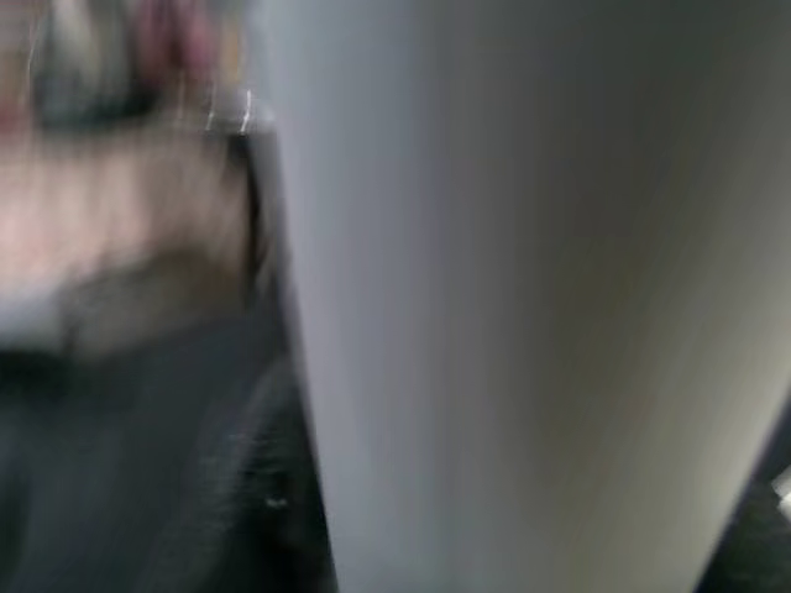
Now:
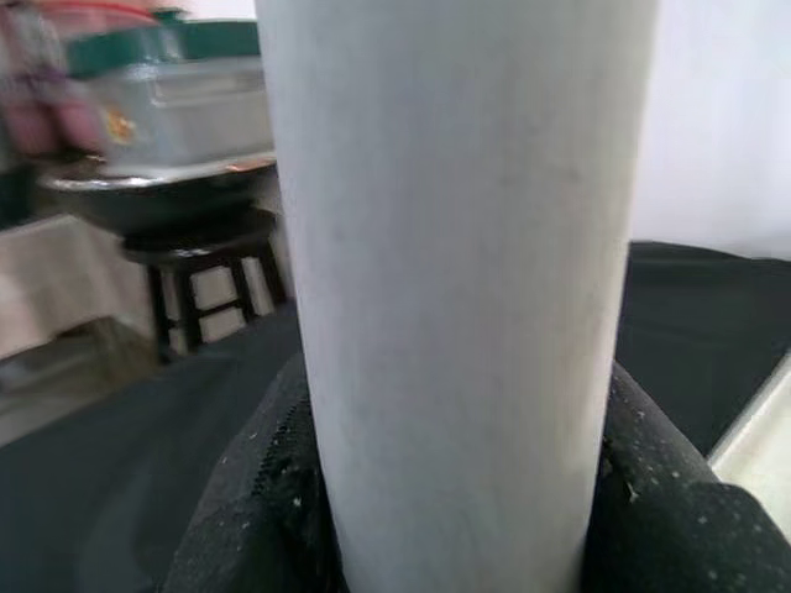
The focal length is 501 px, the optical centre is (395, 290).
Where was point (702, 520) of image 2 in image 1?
out of view
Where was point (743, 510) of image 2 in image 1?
out of view
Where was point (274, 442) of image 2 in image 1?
on the gripper
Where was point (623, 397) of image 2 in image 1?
on the gripper
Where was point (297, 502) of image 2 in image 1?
on the gripper
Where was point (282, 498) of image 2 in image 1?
on the gripper
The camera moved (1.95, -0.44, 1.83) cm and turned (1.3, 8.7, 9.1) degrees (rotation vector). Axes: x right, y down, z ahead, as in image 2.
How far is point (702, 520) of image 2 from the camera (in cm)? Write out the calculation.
Same point in image 1: out of view, so can't triangulate
Depth by eye ≈ 5.5 cm
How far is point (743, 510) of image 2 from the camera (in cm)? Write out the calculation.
Same point in image 1: out of view, so can't triangulate
Depth by eye ≈ 5.6 cm
